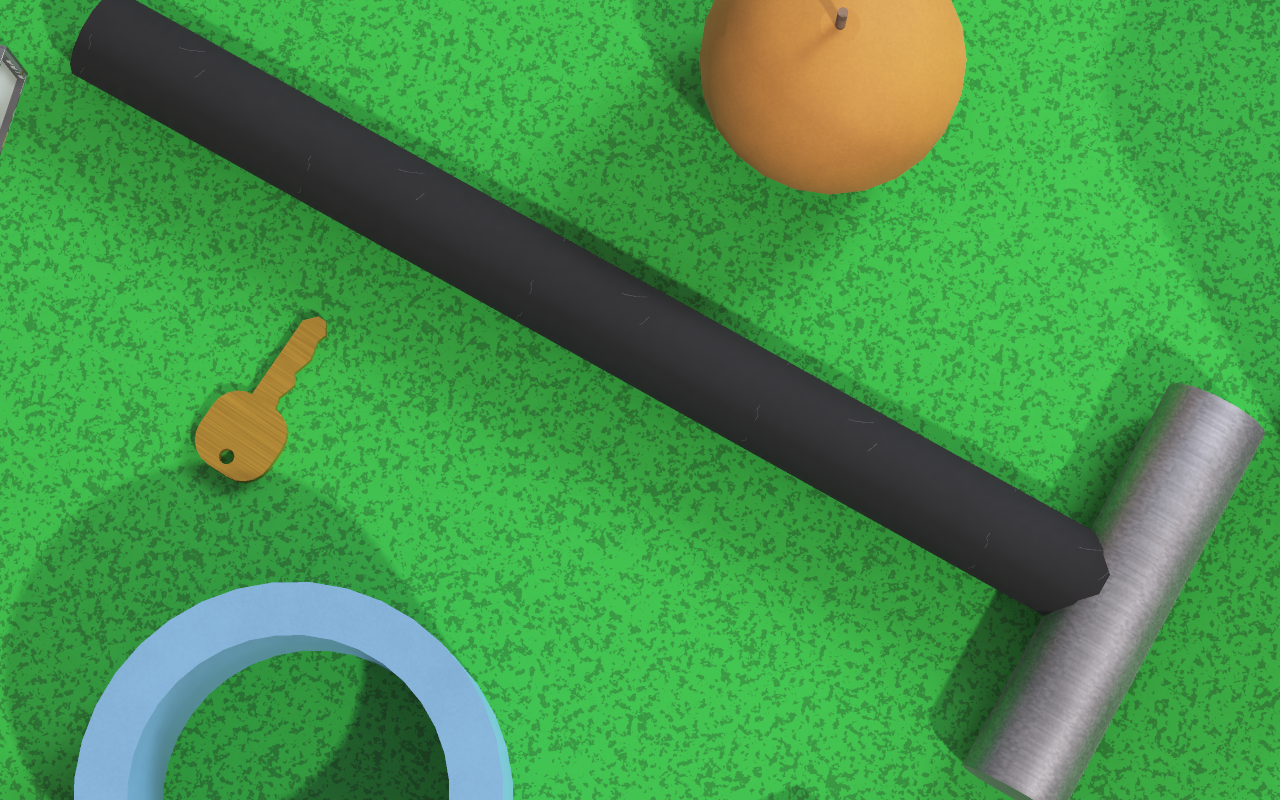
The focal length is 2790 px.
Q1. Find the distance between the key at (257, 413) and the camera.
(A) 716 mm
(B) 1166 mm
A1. (A) 716 mm

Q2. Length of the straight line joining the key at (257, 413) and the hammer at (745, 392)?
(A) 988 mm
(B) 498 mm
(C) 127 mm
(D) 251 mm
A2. (C) 127 mm

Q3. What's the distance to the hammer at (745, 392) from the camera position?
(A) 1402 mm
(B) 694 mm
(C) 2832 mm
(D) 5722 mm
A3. (B) 694 mm

